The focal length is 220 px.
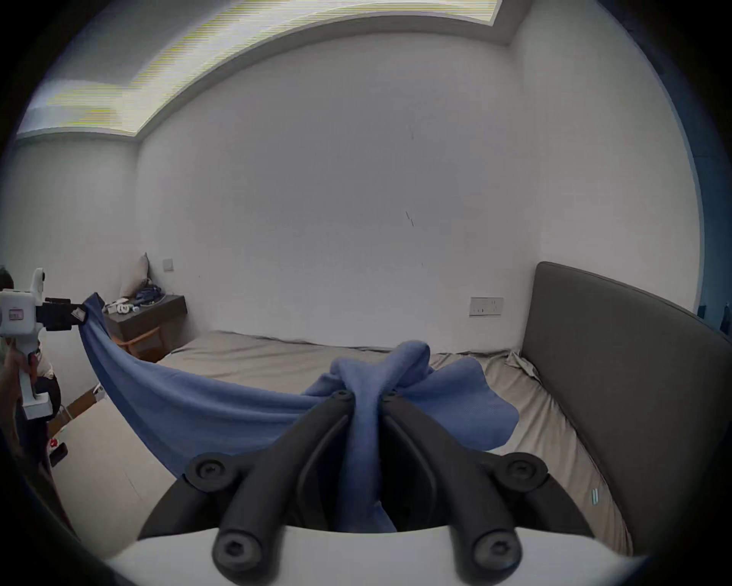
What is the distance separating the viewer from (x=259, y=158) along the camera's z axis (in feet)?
3.098

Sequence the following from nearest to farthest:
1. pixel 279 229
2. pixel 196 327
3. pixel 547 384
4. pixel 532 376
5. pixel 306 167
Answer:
pixel 547 384 → pixel 532 376 → pixel 306 167 → pixel 279 229 → pixel 196 327

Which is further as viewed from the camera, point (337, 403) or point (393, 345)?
point (393, 345)

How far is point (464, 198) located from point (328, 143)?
0.693m

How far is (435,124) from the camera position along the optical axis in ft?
2.557

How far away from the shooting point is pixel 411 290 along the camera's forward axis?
3.319 feet

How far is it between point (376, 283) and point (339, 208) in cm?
39.7

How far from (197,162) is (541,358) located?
2.277 meters

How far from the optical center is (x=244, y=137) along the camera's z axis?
0.916 metres

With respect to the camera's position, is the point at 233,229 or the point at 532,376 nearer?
the point at 532,376

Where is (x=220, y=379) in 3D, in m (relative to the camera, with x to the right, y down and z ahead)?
(-0.659, 0.390, 0.790)

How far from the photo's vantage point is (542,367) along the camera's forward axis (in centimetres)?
72.9

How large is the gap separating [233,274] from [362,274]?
79.1 cm

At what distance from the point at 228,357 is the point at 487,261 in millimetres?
1386

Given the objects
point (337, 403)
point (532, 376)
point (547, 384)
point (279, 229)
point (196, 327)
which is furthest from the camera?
point (196, 327)

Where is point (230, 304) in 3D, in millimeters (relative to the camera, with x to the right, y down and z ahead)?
(-864, 71, 1213)

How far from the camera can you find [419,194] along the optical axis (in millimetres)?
889

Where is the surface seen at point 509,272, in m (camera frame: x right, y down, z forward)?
(0.700, -0.102, 0.905)

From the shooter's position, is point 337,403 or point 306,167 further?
point 306,167

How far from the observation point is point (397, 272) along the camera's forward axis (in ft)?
3.285

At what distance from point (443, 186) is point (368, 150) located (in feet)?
1.249

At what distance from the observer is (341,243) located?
1.005 metres

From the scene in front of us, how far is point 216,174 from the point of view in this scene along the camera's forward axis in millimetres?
1000
